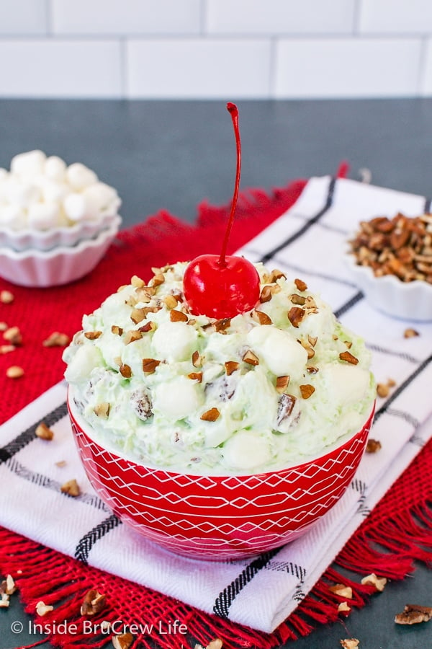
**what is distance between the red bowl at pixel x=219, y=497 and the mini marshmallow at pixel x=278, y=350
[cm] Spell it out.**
Five centimetres

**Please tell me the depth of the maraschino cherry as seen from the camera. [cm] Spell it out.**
Forty-one centimetres

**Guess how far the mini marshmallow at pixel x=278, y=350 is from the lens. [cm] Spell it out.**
Thirty-nine centimetres

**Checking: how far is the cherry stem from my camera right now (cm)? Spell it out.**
Forty centimetres

